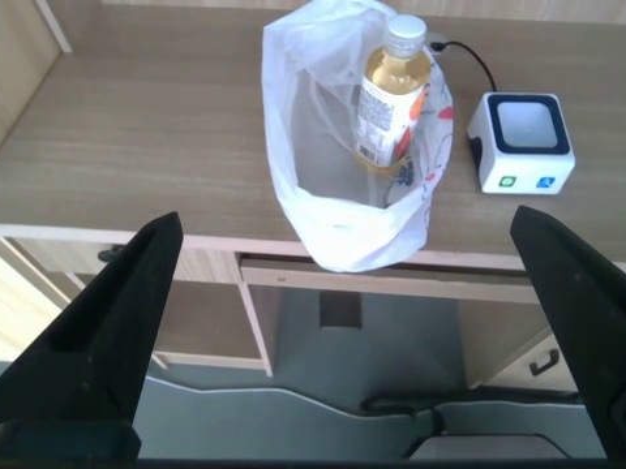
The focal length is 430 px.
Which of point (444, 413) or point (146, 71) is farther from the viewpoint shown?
point (444, 413)

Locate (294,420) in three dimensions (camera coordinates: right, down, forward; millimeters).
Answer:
(-48, 454, 1050)

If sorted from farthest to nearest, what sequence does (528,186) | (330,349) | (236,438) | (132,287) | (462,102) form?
(330,349)
(236,438)
(462,102)
(528,186)
(132,287)

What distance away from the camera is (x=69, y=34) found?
66.4 centimetres

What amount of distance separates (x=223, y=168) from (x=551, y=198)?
403 mm

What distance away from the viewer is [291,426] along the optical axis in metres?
1.042

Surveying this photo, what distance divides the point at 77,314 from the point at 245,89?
598mm

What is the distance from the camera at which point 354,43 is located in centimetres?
59.2

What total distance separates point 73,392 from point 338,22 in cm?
57.8

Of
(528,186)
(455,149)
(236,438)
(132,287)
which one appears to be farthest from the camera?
(236,438)

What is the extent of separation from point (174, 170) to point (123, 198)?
0.070m

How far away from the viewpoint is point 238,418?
104.9 centimetres

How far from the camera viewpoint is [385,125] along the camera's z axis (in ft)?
1.596

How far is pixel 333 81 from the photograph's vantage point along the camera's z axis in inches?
24.55

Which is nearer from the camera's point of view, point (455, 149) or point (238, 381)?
point (455, 149)

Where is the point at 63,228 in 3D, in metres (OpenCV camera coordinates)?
(-0.288, -0.006, 0.492)

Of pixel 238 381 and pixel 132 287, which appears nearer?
pixel 132 287

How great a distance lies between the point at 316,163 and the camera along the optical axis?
0.554 m

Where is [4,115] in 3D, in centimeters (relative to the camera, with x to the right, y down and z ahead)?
(-41.0, -15.8, 56.8)

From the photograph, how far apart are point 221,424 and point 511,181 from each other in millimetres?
870

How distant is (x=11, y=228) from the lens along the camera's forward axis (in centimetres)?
49.9

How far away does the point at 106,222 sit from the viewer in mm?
496

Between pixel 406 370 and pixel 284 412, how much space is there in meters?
0.326
